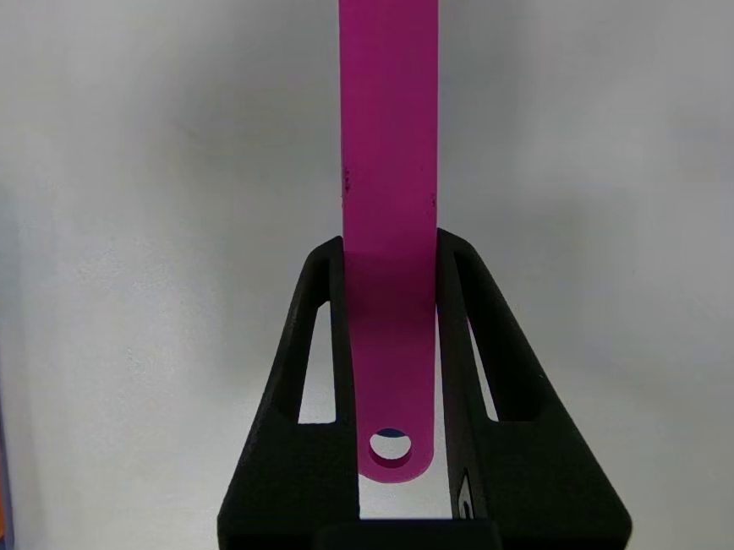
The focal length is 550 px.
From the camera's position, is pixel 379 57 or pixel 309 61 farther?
pixel 309 61

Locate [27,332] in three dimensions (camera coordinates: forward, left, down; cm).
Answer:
(14.6, 9.3, 1.6)

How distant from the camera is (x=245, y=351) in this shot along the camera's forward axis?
14.9cm

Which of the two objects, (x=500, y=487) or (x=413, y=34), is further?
(x=413, y=34)

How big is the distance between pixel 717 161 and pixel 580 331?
5.8 cm

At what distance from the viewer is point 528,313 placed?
0.152 meters

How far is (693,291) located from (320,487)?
0.127 metres

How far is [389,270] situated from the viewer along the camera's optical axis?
0.119m

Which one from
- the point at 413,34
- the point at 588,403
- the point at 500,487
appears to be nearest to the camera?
the point at 500,487

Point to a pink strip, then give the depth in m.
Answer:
(389, 178), 0.114 m

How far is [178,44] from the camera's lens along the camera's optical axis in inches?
5.42

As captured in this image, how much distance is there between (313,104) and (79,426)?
0.359ft

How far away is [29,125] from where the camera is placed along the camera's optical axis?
5.43 inches

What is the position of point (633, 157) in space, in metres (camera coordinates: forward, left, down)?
(0.148, -0.071, -0.031)

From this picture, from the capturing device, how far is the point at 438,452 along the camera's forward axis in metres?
0.156

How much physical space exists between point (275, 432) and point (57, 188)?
0.329 feet

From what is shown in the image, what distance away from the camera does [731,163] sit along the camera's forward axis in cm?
15.0

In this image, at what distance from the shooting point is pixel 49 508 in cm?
15.3
